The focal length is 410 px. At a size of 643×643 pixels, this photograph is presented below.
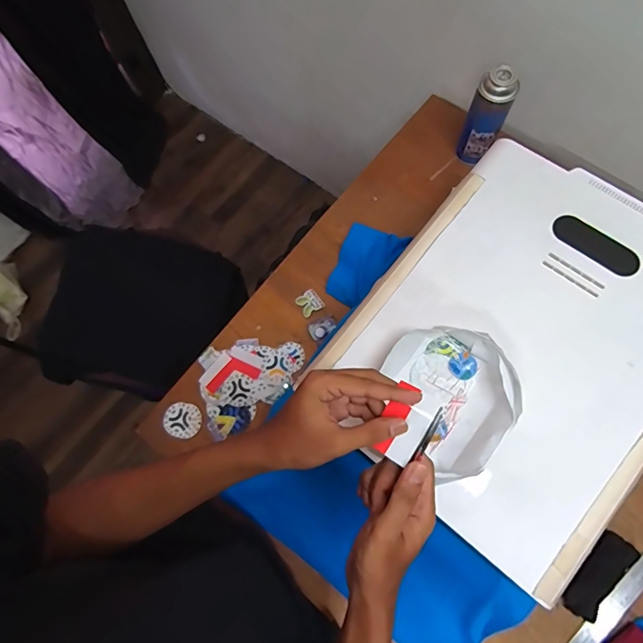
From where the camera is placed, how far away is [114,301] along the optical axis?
1142mm

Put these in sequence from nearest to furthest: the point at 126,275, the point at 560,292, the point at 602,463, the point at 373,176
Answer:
1. the point at 602,463
2. the point at 560,292
3. the point at 373,176
4. the point at 126,275

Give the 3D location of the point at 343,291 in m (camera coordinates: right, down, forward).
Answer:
(0.040, -0.055, 0.747)

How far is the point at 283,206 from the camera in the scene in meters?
1.71

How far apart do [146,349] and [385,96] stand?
1.40 m

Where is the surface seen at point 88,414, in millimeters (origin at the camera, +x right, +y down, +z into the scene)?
(-881, 353, 1541)

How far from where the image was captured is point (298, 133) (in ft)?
5.96

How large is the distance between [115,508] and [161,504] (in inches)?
1.49

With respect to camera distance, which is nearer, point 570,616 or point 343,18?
point 570,616

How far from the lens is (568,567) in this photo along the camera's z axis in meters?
0.47

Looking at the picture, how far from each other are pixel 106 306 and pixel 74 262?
0.14 m

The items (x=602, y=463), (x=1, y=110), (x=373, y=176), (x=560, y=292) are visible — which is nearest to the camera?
(x=602, y=463)

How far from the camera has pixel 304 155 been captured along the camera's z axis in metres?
1.86

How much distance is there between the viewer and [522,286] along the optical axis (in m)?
0.56

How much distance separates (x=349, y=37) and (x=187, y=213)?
92.7 cm

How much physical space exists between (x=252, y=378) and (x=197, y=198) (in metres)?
1.23

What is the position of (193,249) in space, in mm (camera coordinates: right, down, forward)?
(-346, -195, 1100)

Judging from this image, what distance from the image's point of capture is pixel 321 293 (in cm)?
75.5

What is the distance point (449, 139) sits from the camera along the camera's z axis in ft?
2.77

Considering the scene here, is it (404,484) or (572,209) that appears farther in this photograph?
(572,209)

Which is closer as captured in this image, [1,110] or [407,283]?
[407,283]

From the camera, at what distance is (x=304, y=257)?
769mm

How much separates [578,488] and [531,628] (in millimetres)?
277
